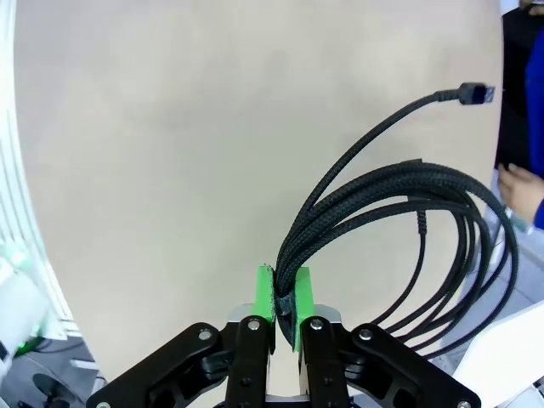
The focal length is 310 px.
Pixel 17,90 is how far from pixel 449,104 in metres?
0.492 metres
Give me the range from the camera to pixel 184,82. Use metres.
0.269 metres
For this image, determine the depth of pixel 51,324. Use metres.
0.507 metres
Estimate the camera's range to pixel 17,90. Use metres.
0.239 metres
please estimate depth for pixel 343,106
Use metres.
0.297 metres
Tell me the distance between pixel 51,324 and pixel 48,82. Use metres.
0.515 metres
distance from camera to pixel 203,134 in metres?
0.291 metres
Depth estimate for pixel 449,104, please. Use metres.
0.307 metres
